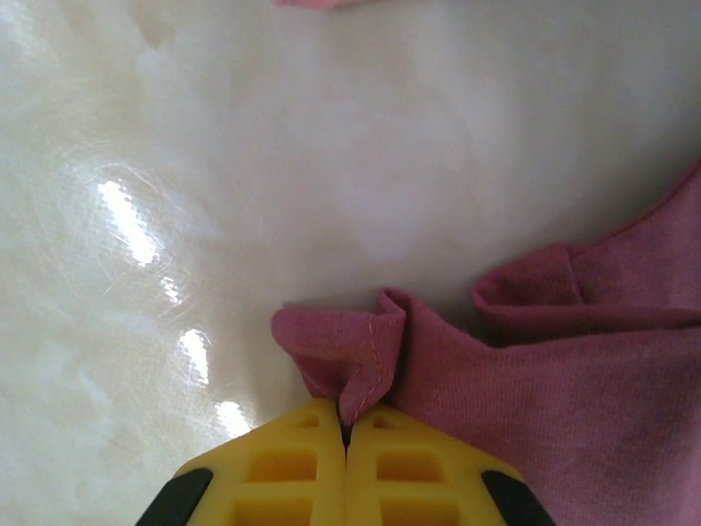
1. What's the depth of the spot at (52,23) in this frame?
7.2 centimeters.
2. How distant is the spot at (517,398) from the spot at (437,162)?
4.8 centimeters.
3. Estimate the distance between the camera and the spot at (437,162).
8.0 centimeters.
